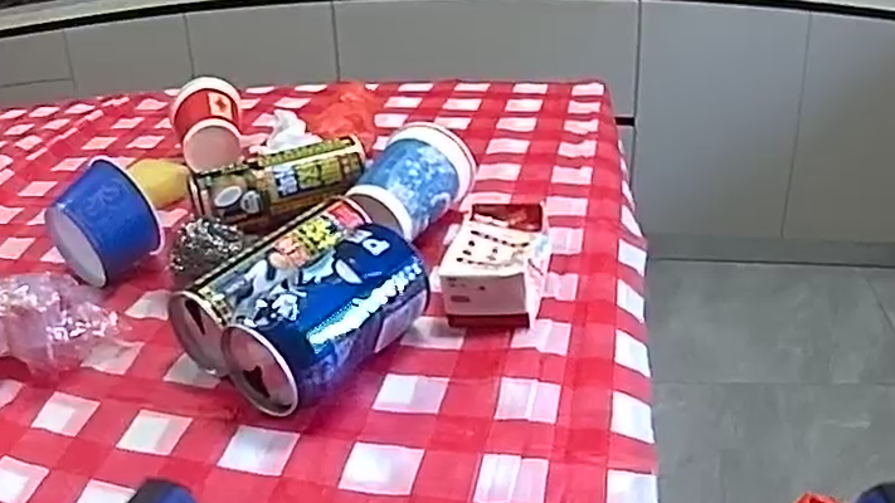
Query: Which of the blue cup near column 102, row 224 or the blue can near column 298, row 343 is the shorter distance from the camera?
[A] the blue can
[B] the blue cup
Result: A
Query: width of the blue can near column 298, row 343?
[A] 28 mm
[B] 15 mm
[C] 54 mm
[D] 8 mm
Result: C
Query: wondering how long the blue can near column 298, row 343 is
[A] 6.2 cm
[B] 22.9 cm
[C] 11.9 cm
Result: C
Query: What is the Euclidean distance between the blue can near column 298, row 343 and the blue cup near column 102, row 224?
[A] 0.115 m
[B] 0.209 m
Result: B
